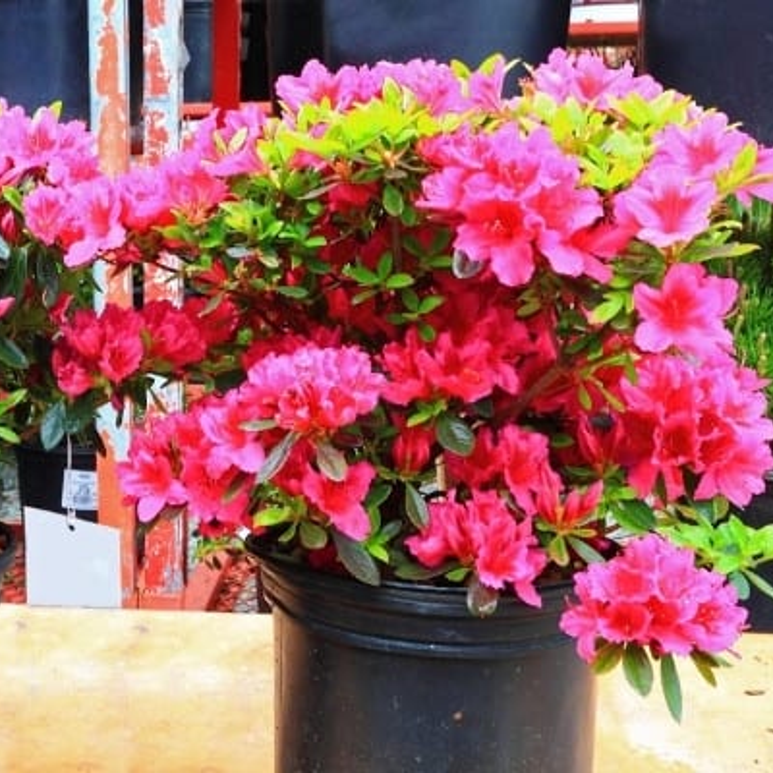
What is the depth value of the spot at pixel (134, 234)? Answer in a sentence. The camera's distance to the spot at pixel (134, 234) comes out to 1133 millimeters.
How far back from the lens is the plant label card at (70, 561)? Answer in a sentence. Measured from the camera, the plant label card at (70, 561) is 1411 millimeters away.
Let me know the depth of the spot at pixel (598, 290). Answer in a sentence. The spot at pixel (598, 290) is at a depth of 1027 millimeters.
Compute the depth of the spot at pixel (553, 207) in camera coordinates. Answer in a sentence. The z-distance from the camera to the spot at pixel (553, 207) is 1001 millimeters.
